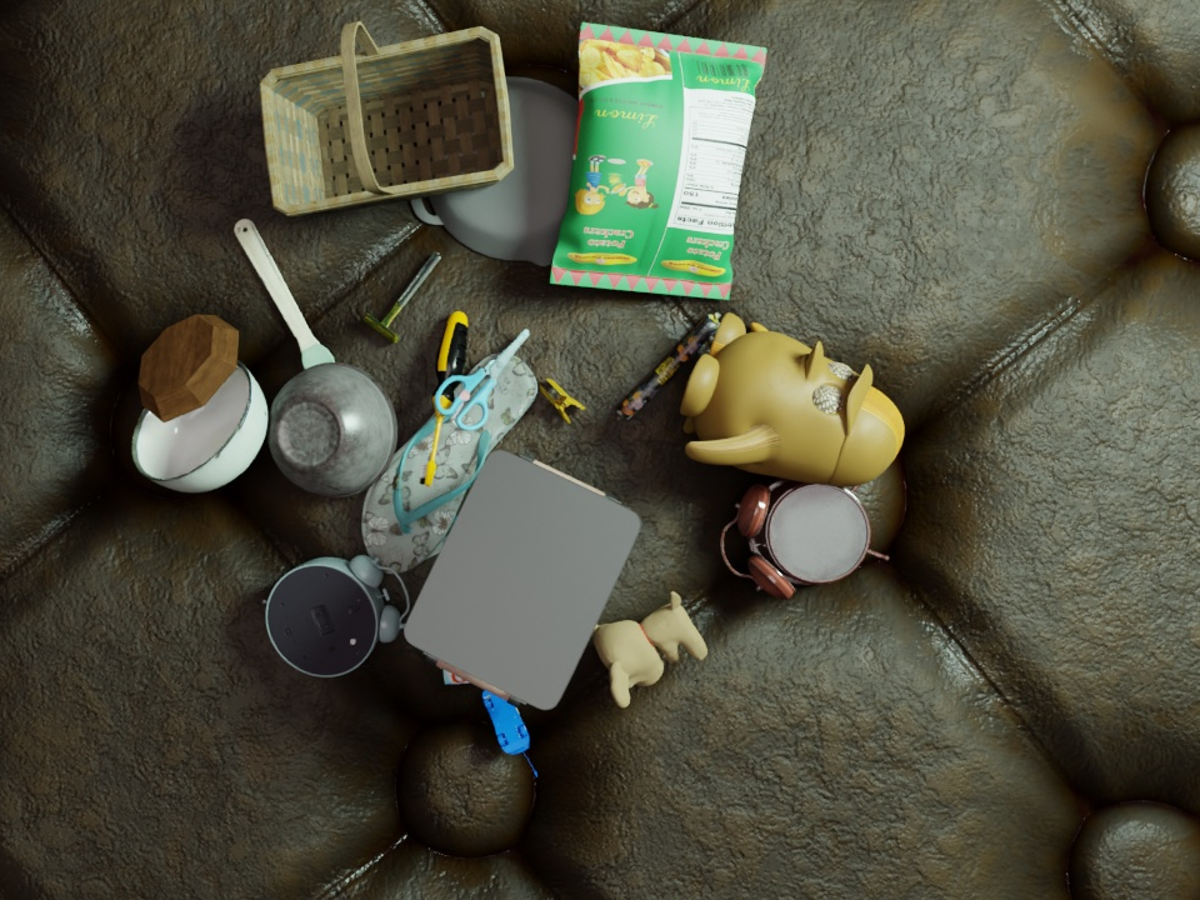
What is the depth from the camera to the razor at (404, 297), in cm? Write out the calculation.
Opposite edges: (435, 251), (389, 341)
True size parallel to the image plane ≈ 10.9 cm
Size in pixels = √((435 − 389)² + (341 − 251)²) = 101 px
Focal length ≈ 1150 px
Distance from the camera = focal length × true size / size in pixels = 1150 × 10.9 / 101 = 124.1 cm
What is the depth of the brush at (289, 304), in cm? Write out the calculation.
Opposite edges: (237, 221), (319, 364)
True size parallel to the image plane ≈ 17.9 cm
Size in pixels = √((319 − 237)² + (364 − 221)²) = 165 px
Distance from the camera = focal length × true size / size in pixels = 1150 × 17.9 / 165 = 124.8 cm
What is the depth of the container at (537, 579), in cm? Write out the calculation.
Opposite edges: (572, 477), (475, 684)
True size parallel to the image plane ≈ 22.6 cm
Size in pixels = √((572 − 475)² + (684 − 477)²) = 229 px
Distance from the camera = focal length × true size / size in pixels = 1150 × 22.6 / 229 = 113.5 cm
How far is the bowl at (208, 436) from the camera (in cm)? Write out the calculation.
Opposite edges: (135, 467), (268, 405)
True size parallel to the image plane ≈ 15.3 cm
Size in pixels = √((268 − 135)² + (467 − 405)²) = 147 px
Distance from the camera = focal length × true size / size in pixels = 1150 × 15.3 / 147 = 119.7 cm
